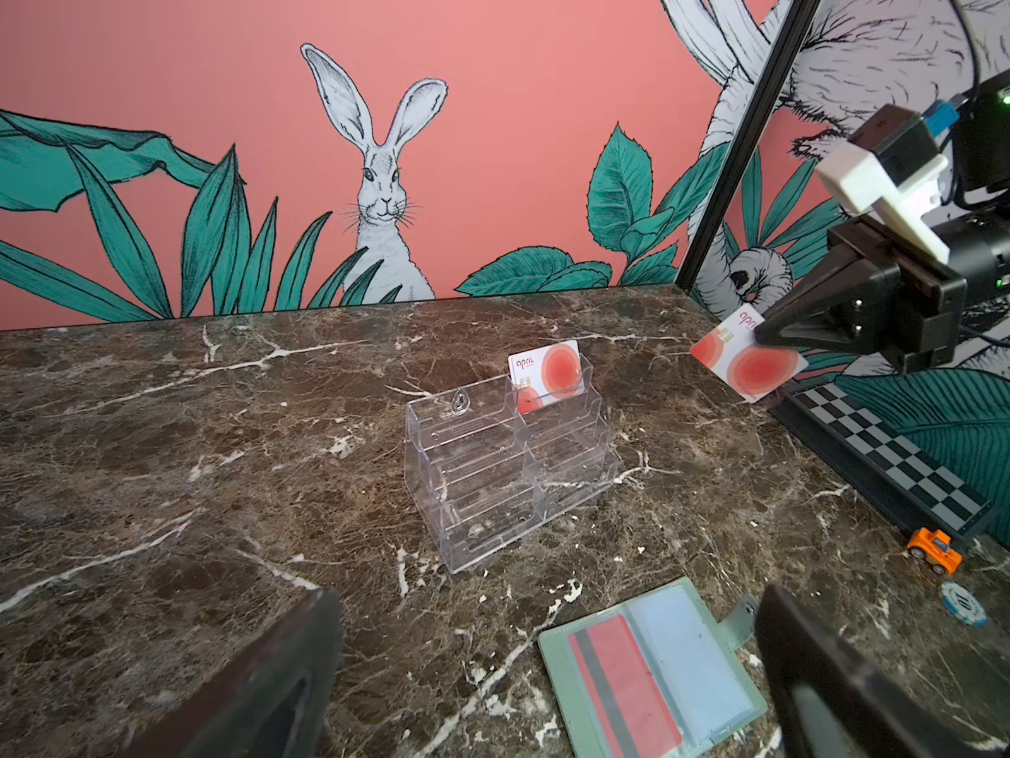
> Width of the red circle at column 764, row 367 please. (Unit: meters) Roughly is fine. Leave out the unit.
0.05
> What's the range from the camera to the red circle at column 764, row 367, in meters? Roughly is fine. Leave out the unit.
0.34
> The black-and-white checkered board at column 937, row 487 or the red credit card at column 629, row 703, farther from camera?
black-and-white checkered board
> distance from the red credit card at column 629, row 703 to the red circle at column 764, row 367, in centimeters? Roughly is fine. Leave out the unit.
26
